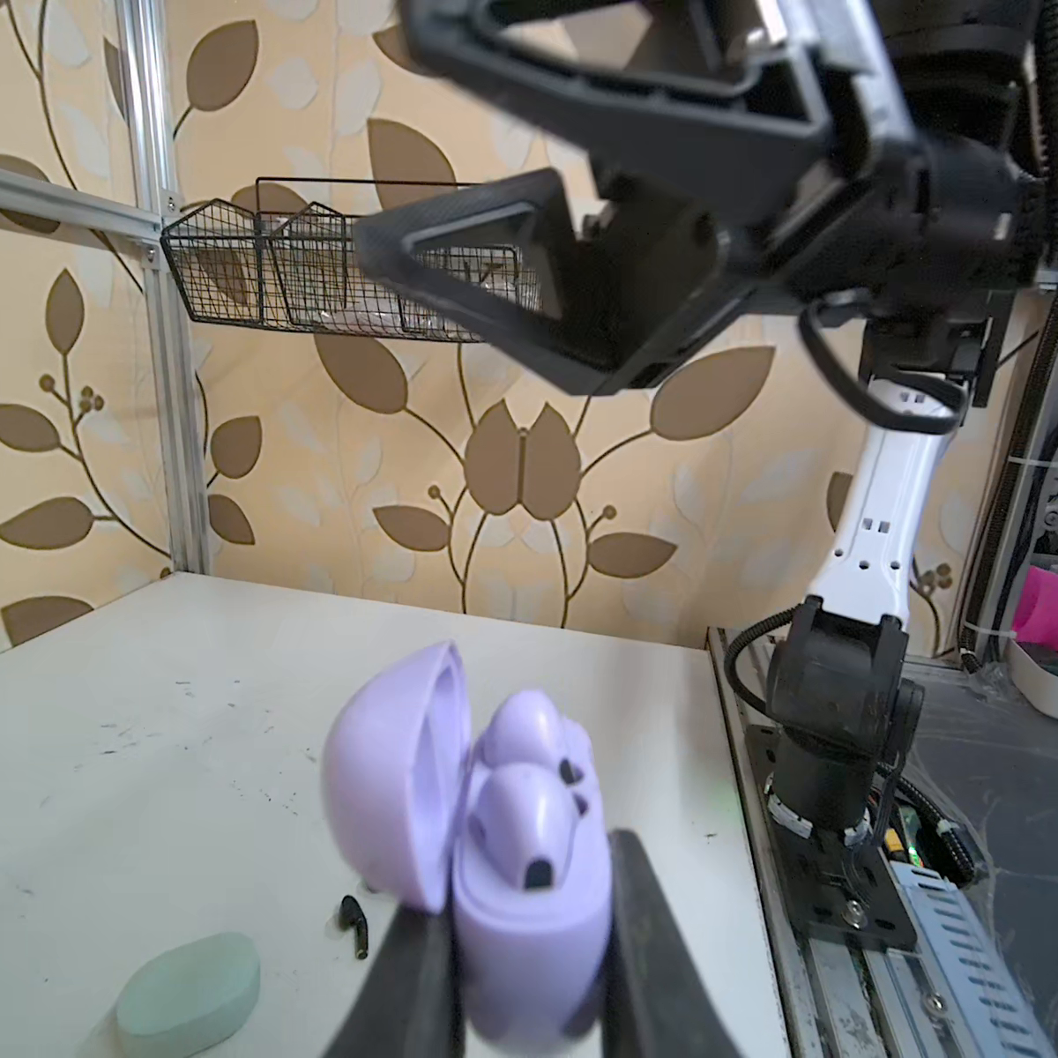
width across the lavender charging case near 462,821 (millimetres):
28
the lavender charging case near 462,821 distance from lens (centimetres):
7.8
